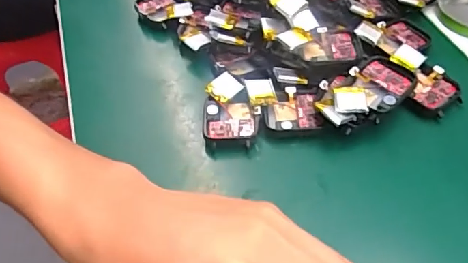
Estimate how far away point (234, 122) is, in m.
0.30
